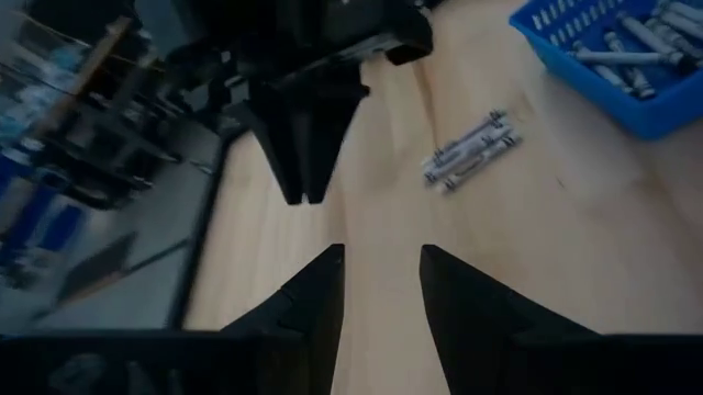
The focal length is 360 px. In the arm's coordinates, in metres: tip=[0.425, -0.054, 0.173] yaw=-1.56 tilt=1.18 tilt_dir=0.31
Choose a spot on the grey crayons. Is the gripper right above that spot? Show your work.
Grey crayons: at (471, 148)
Spot straight below the gripper: (538, 386)
Offset right in the image ≈ 0.012 m (as if seen from straight overhead; perspective puts the point's pixel left of the landing spot)
Offset up in the image ≈ 0.191 m
Image right, in the arm's axes = (cos(yaw), sin(yaw)) = (cos(-1.56), sin(-1.56)) = (0.011, -1.000)
Image up, in the arm's axes = (-sin(yaw), cos(yaw)) = (1.000, 0.011)
Move = offset right * image right + offset up * image up = 0.012 * (0.011, -1.000) + 0.191 * (1.000, 0.011) = (0.191, -0.010) m
Target = tip + move = (0.425, -0.054) + (0.191, -0.010) = (0.616, -0.064) m
Length of the move = sqrt(0.191^2 + (-0.010)^2) = 0.191 m
Lined up (within 0.02 m)? 0.191 >= 0.02, so no
